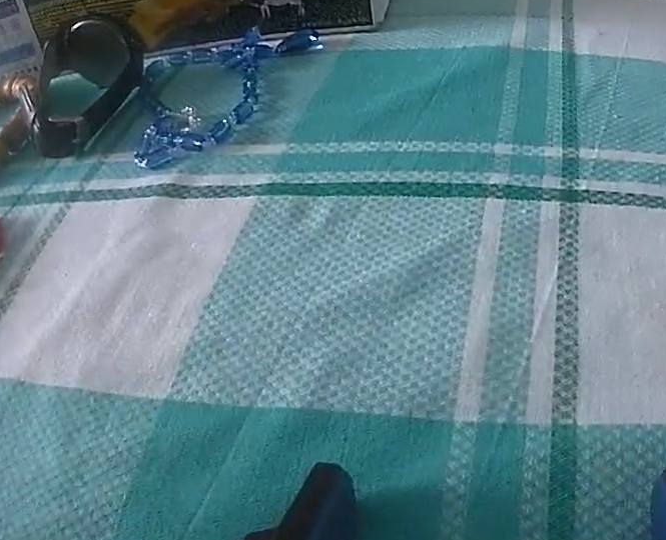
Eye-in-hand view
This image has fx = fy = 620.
Query: Say the depth of point (640, 297).
Result: about 142 mm
Query: Measure point (134, 275) to point (415, 271), straight line.
Result: about 86 mm
Query: Point (626, 488) closer than point (475, 267)? (yes/no)
Result: yes
Query: Depth to point (415, 271), please.
Result: about 161 mm
Query: How far away does point (0, 352) sit from the point where this was shot?
Result: about 173 mm
Query: Could you estimate how far point (134, 275) is from the camera?
Result: about 182 mm
Query: I want to know how far point (0, 352) is from point (180, 81).
Result: about 146 mm
Query: How much distance separates the camera from point (180, 81)?
Result: about 266 mm
